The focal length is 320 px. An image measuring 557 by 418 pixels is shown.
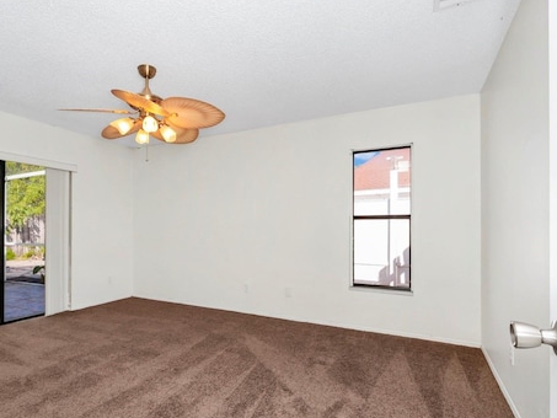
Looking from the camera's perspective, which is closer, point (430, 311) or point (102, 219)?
point (430, 311)

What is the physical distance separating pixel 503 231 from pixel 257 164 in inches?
118

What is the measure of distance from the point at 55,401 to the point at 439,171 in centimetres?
409

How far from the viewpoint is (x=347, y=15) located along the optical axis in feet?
7.40

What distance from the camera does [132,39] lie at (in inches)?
94.9

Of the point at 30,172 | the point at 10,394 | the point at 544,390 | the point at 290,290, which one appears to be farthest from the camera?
the point at 30,172

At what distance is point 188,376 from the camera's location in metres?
2.52

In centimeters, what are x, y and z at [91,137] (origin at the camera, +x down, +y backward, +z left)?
(-112, -485, 297)

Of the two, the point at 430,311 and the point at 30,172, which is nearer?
the point at 430,311

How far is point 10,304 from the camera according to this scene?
4693 mm

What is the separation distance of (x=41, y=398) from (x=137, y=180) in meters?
3.97

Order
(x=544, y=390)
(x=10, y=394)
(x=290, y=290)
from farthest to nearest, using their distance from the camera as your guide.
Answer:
1. (x=290, y=290)
2. (x=10, y=394)
3. (x=544, y=390)

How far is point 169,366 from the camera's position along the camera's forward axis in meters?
2.70

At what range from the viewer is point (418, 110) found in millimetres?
3775

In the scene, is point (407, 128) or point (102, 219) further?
point (102, 219)

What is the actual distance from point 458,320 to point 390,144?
2081mm

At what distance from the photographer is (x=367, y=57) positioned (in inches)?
110

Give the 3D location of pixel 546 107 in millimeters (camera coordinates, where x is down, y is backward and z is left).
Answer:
(-513, -1765, -1366)

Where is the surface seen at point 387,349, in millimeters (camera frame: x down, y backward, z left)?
(1445, -3238, -1101)

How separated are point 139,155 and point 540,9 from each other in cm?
532

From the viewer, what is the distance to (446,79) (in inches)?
127

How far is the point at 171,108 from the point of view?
2.39m

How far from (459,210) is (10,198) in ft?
22.3
